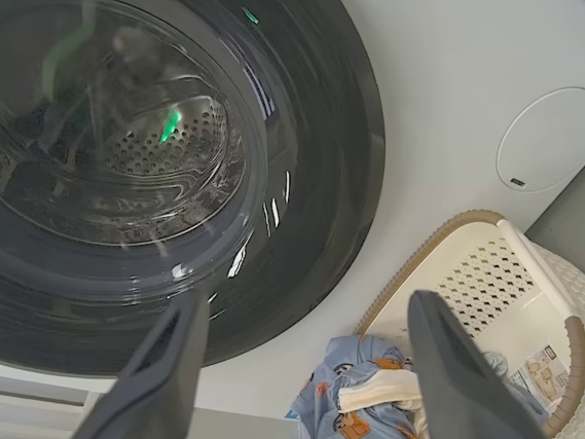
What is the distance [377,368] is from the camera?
51.4 centimetres

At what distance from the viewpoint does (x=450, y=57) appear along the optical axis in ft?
1.351

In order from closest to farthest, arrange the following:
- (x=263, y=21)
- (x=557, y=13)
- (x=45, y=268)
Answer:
(x=263, y=21) → (x=557, y=13) → (x=45, y=268)

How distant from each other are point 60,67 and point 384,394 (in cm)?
40.8

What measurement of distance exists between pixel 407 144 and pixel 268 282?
0.181 metres

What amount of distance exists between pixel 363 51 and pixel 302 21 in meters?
0.049

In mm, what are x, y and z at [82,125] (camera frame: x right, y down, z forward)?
(-186, -84, 455)

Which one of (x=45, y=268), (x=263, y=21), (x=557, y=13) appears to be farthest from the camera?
(x=45, y=268)

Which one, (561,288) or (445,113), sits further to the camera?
(445,113)

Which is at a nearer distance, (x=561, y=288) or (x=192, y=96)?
(x=561, y=288)

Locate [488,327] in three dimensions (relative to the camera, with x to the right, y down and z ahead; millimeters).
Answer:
(222, 121, 576)

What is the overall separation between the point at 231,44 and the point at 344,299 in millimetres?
301

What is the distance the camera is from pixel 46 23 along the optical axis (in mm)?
380

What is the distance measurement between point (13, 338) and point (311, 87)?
1.255 feet

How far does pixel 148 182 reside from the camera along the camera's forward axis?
0.497m

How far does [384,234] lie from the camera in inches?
20.21

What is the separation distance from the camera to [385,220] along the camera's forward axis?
50.2 centimetres

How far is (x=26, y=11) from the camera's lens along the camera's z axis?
1.202ft

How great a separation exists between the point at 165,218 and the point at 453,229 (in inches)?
11.19

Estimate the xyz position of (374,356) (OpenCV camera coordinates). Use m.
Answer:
(0.086, 0.141, 0.529)

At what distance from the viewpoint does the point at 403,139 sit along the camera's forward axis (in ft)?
1.478

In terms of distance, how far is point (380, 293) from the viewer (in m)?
0.562
